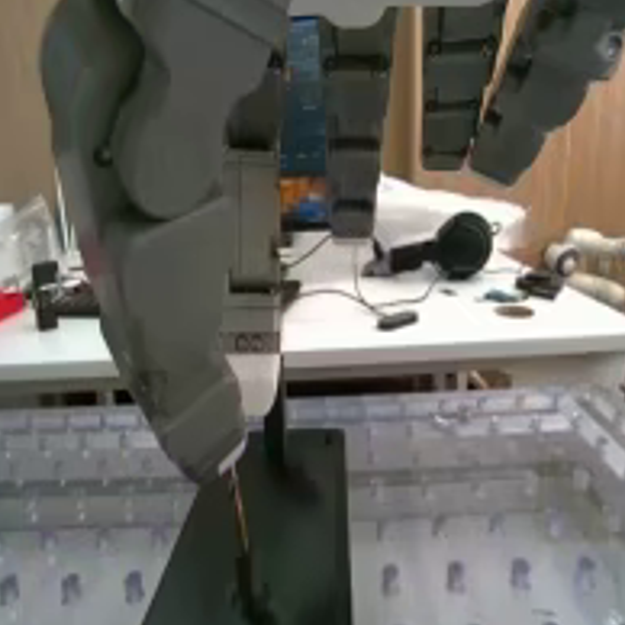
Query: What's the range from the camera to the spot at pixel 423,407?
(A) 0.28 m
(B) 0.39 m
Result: A
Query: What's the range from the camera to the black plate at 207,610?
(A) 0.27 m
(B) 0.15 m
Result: B
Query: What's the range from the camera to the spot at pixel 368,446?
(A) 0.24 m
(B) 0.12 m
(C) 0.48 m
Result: A
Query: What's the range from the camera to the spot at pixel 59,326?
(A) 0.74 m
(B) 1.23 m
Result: A
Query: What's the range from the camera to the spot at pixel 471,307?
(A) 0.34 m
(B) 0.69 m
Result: B
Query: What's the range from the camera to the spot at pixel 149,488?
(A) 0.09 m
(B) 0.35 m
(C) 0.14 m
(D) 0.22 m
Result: D
